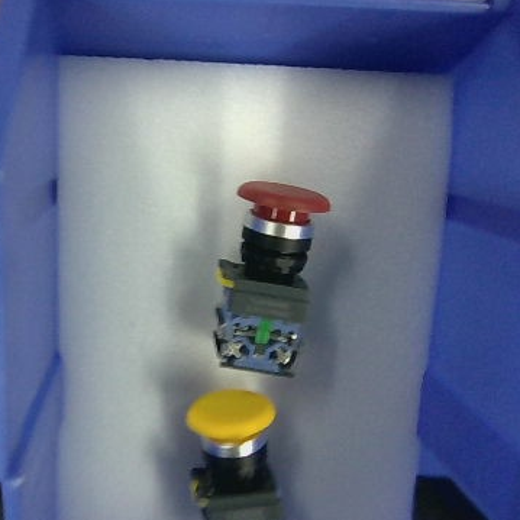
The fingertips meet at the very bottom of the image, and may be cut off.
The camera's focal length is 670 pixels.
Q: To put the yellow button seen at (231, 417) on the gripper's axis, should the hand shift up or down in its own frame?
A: Down.
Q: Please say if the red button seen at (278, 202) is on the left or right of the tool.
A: Right.
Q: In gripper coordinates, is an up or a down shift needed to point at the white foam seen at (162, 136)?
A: Up.
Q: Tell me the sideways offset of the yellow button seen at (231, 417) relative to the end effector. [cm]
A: Right by 2.3 cm.
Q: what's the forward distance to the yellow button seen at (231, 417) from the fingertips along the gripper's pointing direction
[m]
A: 0.152 m.
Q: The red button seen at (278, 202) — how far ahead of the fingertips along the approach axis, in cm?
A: 13.1 cm.
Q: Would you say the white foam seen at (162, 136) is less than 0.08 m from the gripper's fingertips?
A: No.
